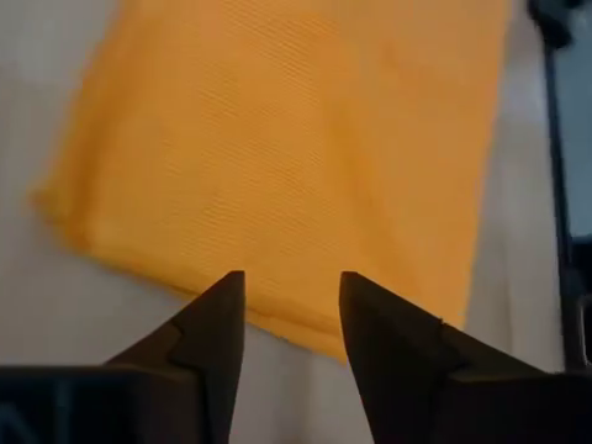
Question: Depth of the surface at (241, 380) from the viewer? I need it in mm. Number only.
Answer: 139

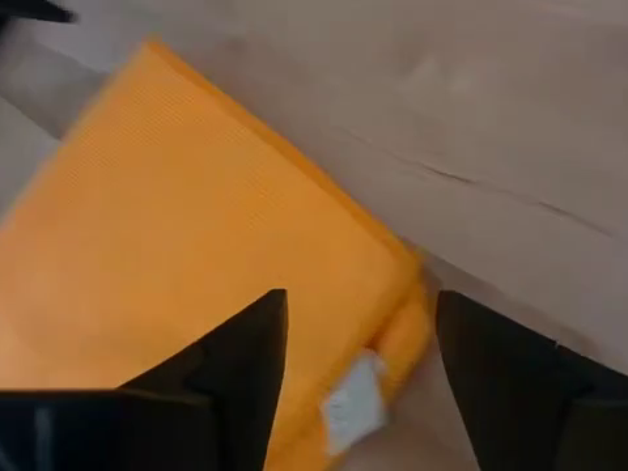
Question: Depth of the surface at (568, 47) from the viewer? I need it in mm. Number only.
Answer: 134

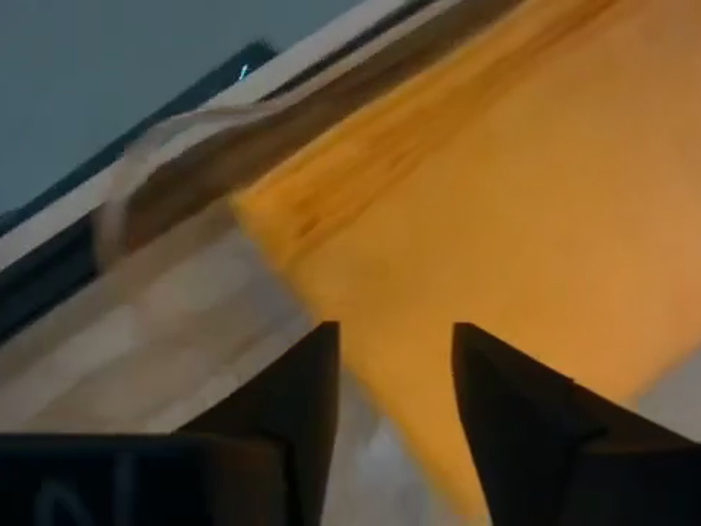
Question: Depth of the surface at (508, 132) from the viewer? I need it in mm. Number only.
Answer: 201

